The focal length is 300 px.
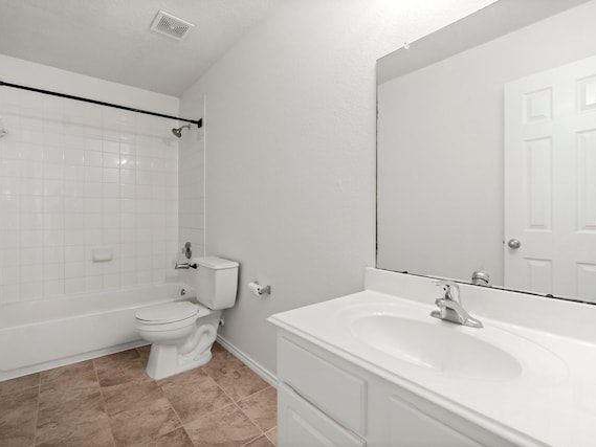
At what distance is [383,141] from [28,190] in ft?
9.50

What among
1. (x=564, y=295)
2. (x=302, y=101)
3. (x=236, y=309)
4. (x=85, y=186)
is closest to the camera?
(x=564, y=295)

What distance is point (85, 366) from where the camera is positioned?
2044mm

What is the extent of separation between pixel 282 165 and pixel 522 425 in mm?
1550

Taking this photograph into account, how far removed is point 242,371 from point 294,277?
0.85m

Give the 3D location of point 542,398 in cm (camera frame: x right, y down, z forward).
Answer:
(43, 31, 56)

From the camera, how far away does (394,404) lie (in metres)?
0.64

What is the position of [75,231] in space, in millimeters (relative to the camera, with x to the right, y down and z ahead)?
(-2041, 76, 2666)

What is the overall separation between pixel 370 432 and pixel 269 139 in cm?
162

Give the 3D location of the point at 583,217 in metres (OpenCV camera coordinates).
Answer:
(0.76, -0.02, 0.84)

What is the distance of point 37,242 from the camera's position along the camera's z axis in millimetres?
2486

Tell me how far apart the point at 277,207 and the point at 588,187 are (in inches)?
53.3

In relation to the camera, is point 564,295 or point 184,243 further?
point 184,243

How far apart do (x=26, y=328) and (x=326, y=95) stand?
2386mm

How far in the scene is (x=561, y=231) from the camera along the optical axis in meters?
0.88

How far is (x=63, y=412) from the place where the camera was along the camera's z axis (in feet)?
5.12

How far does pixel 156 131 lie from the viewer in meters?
3.10

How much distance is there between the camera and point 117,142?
113 inches

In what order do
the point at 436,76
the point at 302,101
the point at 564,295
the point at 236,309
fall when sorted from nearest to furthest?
the point at 564,295 < the point at 436,76 < the point at 302,101 < the point at 236,309

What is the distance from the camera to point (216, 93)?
249 cm

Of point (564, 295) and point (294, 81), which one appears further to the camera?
point (294, 81)

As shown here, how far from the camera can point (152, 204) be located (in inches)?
122

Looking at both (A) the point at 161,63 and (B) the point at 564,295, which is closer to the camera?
(B) the point at 564,295
